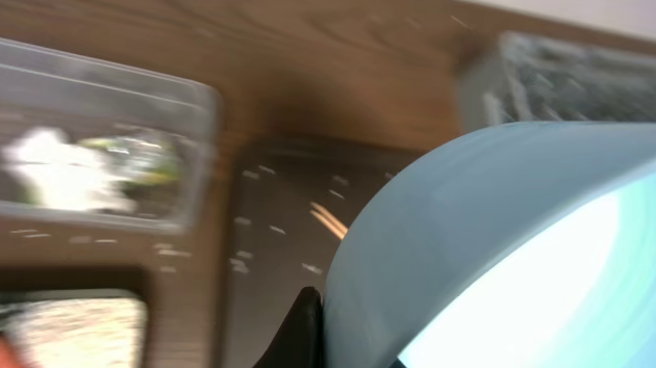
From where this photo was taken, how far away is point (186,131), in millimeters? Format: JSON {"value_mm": 379}
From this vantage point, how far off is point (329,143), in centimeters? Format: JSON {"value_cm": 42.3}
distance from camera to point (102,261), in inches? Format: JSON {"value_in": 12.6}
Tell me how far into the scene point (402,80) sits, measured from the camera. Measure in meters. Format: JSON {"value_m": 0.488}
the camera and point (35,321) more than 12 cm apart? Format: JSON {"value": true}
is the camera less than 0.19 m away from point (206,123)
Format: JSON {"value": false}
